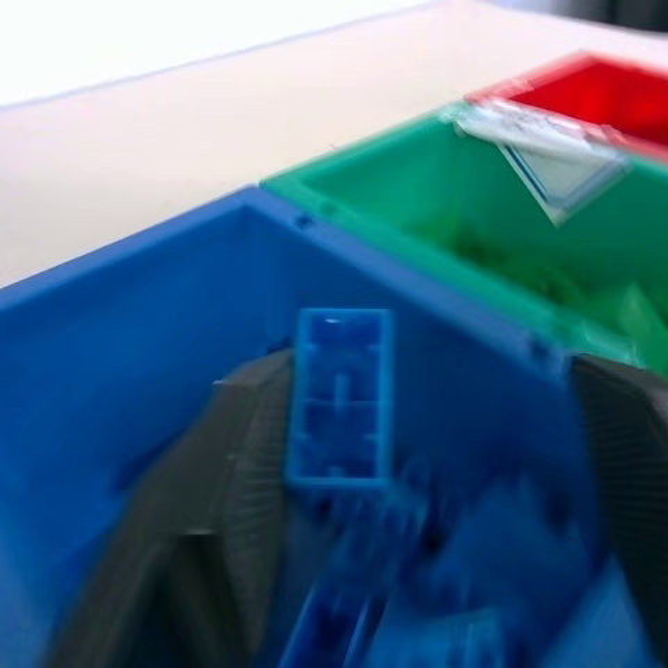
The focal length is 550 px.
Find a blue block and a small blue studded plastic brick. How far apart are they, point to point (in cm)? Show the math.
Blue block: pixel (327, 633), depth ≈ 13.4 cm
Small blue studded plastic brick: pixel (340, 430), depth ≈ 11.5 cm
Difference across the image ≈ 5.4 cm
Depth difference = 13.4 - 11.5 = 1.9 cm
Distance = √(difference across the image² + depth difference²) = √(5.4² + 1.9²) = 5.7 cm
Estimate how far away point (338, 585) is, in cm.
14.3
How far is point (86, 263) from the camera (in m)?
0.153
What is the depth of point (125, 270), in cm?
15.9
